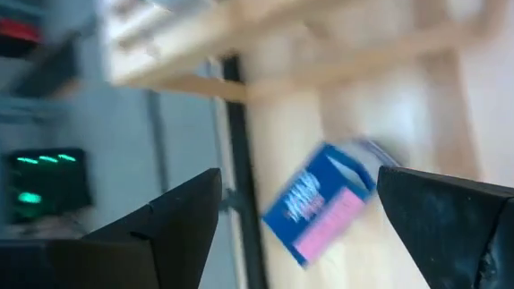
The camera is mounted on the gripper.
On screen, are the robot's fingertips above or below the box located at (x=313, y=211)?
In the frame, the robot's fingertips are above the box located at (x=313, y=211).
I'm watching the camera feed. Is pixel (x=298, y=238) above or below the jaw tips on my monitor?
In the photo, pixel (x=298, y=238) is below the jaw tips.
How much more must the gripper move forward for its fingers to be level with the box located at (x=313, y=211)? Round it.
5 cm ahead.
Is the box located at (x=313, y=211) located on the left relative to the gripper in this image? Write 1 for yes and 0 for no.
0
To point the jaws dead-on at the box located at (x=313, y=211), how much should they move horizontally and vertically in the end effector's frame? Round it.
The gripper should go 2 cm right and 5 cm down.
